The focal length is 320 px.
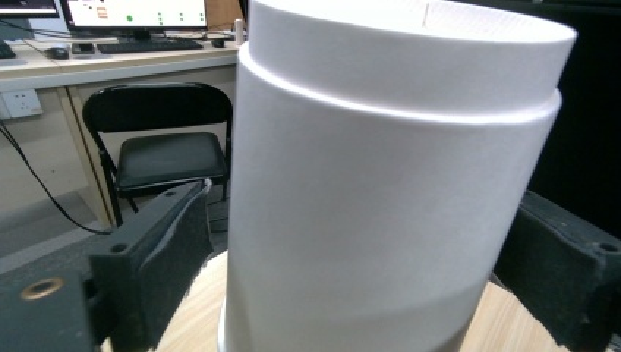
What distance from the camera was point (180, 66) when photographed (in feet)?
4.451

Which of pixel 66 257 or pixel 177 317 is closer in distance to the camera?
pixel 177 317

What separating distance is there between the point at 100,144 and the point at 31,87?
0.303 m

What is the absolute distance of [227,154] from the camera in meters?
1.234

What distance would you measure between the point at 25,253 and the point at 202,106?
102.1cm

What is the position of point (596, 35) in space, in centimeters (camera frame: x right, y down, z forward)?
(72.0, -35.3, 79.7)

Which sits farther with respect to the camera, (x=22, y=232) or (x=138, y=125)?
(x=22, y=232)

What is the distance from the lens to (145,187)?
1.092m

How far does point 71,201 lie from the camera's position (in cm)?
151.0

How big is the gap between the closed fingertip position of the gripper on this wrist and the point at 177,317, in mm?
399

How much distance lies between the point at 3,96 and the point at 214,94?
67.5 cm

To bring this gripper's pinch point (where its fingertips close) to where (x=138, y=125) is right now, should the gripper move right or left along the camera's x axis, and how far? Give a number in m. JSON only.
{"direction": "left", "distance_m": 0.553}

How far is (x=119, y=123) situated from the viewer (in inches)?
38.05

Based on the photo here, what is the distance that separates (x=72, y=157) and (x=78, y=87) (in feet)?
0.931

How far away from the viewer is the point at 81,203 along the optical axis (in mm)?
1555

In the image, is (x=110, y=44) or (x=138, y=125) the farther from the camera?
(x=110, y=44)

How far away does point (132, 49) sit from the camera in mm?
1332

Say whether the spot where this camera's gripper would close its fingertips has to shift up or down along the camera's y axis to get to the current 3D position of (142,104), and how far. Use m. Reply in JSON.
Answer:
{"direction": "up", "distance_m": 0.218}

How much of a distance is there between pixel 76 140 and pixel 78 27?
0.518 m

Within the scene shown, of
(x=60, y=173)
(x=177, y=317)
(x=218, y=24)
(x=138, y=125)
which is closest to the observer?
(x=177, y=317)

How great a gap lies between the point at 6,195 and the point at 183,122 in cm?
73.0

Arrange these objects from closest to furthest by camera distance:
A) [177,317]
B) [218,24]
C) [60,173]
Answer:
[177,317], [60,173], [218,24]

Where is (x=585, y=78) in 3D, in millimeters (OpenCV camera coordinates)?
(724, -258, 833)

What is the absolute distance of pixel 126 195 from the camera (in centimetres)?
108.0

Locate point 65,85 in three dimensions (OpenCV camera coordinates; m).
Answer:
(-0.868, -0.319, 1.113)

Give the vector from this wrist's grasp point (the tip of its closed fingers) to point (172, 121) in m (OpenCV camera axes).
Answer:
(-0.458, -0.186, 0.912)

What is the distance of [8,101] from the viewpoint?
1.015 meters
